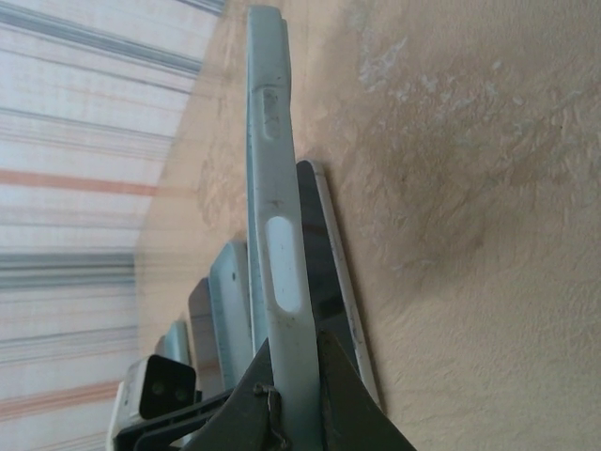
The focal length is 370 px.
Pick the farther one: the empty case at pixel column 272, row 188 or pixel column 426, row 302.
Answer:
pixel column 426, row 302
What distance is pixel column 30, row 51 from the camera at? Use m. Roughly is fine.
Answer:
0.37 m
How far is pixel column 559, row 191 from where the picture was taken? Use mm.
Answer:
109 mm
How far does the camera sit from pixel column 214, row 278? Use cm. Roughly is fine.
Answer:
34 cm
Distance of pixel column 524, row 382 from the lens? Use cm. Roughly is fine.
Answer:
12 cm
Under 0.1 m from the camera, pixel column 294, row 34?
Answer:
no
